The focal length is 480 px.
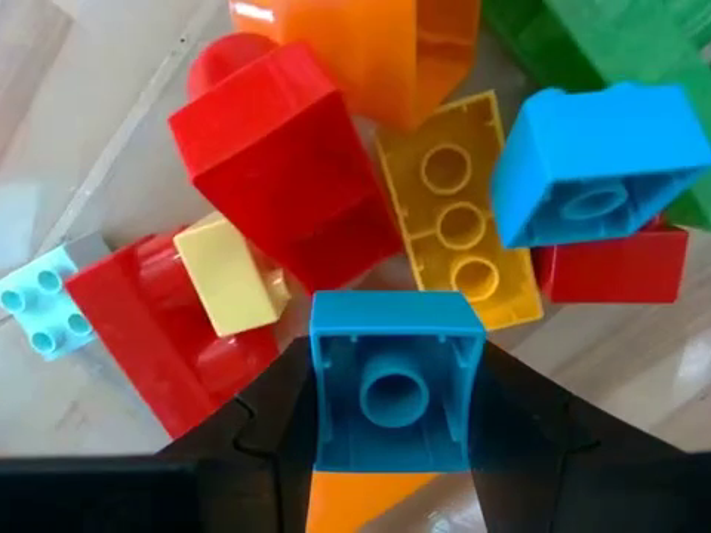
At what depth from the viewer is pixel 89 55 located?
151 millimetres

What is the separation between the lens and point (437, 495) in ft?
0.64

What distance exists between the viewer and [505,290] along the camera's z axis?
0.14 m

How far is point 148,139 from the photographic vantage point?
0.16 meters

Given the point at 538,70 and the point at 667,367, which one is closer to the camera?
the point at 538,70

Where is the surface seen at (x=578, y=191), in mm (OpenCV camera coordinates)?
(46, -16, 101)

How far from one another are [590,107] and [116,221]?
151mm

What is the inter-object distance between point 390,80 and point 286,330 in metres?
0.10

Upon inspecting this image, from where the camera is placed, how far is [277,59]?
0.10 metres

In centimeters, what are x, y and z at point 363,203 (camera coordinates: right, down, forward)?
(0.2, -1.6, 12.0)

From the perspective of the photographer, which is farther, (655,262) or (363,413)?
(655,262)

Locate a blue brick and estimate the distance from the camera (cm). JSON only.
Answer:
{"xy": [396, 388], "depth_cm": 9.5}

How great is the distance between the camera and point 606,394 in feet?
0.57

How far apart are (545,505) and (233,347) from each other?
0.11 m

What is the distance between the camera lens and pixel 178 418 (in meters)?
0.15

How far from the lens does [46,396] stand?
196mm

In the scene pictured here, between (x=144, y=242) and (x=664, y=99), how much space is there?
0.14 m

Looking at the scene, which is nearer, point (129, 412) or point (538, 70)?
point (538, 70)
